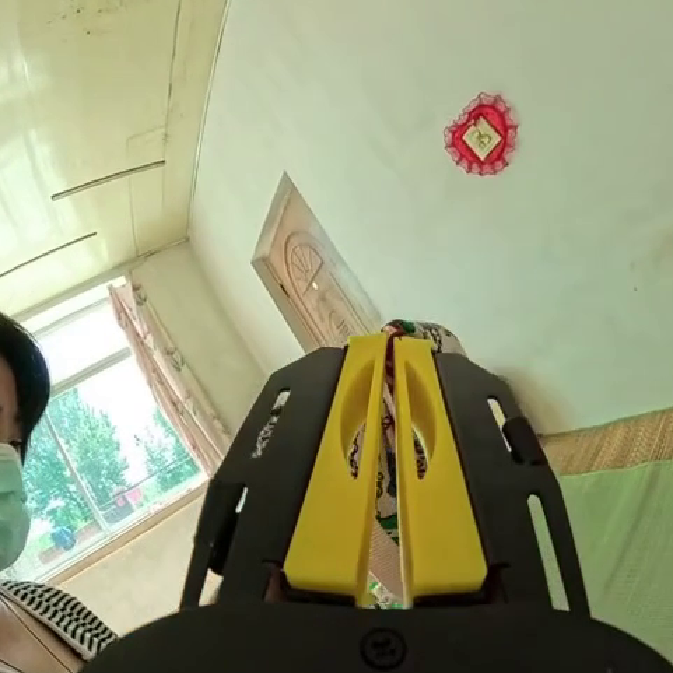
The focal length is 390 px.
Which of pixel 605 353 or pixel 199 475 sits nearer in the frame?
pixel 605 353

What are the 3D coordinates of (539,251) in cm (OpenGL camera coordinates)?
(62.0, 27.0, -109.2)

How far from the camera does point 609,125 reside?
0.762 metres

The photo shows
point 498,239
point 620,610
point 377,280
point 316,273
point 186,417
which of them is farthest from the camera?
point 186,417

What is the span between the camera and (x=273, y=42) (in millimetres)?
1574

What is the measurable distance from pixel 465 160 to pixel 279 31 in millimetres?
1151

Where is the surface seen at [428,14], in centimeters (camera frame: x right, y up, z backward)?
(26.0, 103.1, -98.8)

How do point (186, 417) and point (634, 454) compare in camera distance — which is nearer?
point (634, 454)

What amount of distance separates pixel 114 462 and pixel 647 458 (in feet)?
11.768

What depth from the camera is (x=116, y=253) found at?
3069mm

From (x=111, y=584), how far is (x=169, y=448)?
1.288 m

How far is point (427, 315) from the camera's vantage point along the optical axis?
163.6 centimetres

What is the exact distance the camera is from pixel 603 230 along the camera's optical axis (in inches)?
35.48

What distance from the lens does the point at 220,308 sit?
3442 millimetres

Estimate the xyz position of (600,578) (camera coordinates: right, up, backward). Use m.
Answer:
(0.558, -0.525, -0.621)

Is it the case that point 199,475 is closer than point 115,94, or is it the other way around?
point 115,94

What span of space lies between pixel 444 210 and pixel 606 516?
1.096 m

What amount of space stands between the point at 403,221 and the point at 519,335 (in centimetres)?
62.3

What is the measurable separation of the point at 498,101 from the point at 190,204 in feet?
9.157

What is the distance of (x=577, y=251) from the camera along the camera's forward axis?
39.03 inches

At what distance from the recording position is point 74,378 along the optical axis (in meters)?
3.041

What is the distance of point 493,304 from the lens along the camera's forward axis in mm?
1323

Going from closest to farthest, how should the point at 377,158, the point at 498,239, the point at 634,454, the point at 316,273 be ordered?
the point at 634,454 → the point at 498,239 → the point at 377,158 → the point at 316,273
